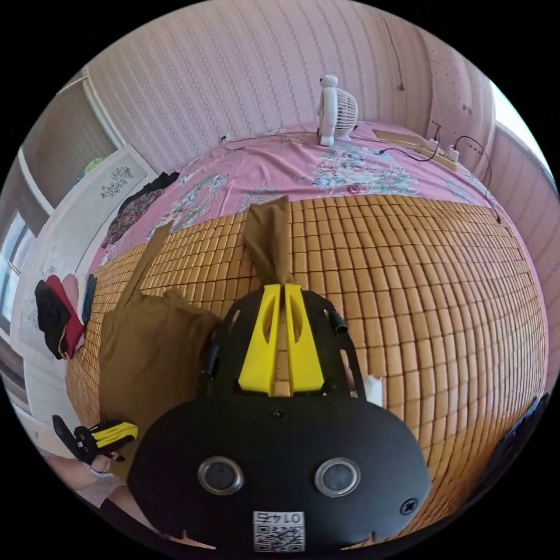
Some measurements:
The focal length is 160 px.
(1) Is the distance from the camera to the point at (232, 222) greater than the distance to the point at (206, 200)?
A: Yes B: No
Solution: B
(2) camera to the point at (237, 280) longer than camera to the point at (335, 200)?
A: Yes B: No
Solution: B
(3) Please tell me the depth of the point at (403, 248) as seen from the camera.
A: 10 inches B: 20 inches
Solution: A
(4) The point at (213, 285) — depth?
A: 12 inches B: 3 inches C: 2 inches D: 6 inches
Solution: A
(5) What's the distance from my viewpoint to the point at (149, 281)?
A: 25 inches B: 15 inches C: 69 inches D: 42 inches
Solution: B
(6) Kindly provide the distance between the point at (213, 285) and the point at (232, 222).
A: 4 inches B: 7 inches C: 2 inches
Solution: B
